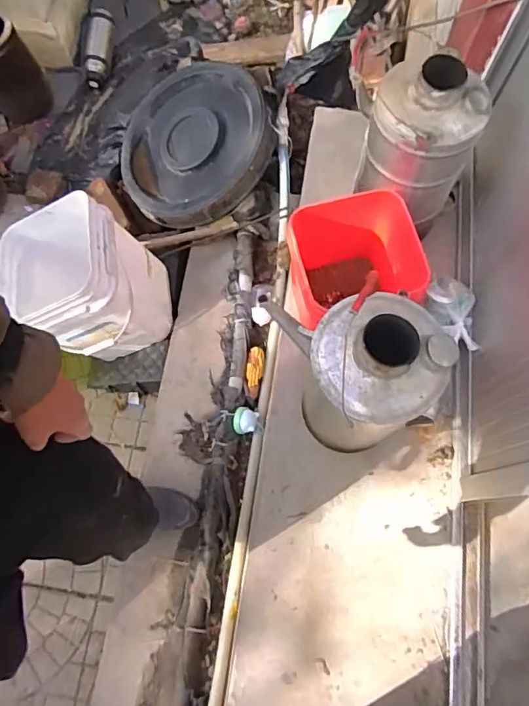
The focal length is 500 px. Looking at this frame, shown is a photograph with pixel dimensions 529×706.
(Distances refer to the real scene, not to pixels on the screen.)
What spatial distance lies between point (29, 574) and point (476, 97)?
1513mm

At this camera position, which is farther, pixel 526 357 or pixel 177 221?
pixel 177 221

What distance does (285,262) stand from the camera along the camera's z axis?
1.41 meters

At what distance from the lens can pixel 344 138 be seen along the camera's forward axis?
4.754 ft

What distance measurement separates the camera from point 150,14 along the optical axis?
6.234 ft

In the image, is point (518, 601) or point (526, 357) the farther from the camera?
point (518, 601)

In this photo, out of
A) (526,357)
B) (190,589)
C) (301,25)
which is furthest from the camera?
(301,25)

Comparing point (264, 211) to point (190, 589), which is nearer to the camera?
point (190, 589)

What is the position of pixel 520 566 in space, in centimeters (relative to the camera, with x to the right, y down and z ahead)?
(51.8, 43.3, 101.9)

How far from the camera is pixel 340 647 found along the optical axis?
997 millimetres

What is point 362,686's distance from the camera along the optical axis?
972 mm

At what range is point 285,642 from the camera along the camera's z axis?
3.309 feet

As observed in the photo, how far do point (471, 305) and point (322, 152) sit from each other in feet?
2.21

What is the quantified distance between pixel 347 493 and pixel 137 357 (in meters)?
0.71

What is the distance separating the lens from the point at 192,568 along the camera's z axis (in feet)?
3.88

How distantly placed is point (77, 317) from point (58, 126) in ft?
3.22

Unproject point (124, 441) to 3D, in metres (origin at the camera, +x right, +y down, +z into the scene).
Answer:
(-0.401, 0.255, 1.444)

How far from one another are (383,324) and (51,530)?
0.54m

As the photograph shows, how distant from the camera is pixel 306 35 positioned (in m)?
1.81

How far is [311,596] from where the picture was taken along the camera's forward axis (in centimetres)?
103.0

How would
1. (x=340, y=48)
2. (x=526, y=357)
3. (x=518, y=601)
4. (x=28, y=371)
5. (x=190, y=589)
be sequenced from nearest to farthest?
(x=28, y=371) → (x=526, y=357) → (x=518, y=601) → (x=190, y=589) → (x=340, y=48)

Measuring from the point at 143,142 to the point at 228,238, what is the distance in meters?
0.44

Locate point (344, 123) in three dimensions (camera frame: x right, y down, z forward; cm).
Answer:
(22.8, -65.7, 143.9)
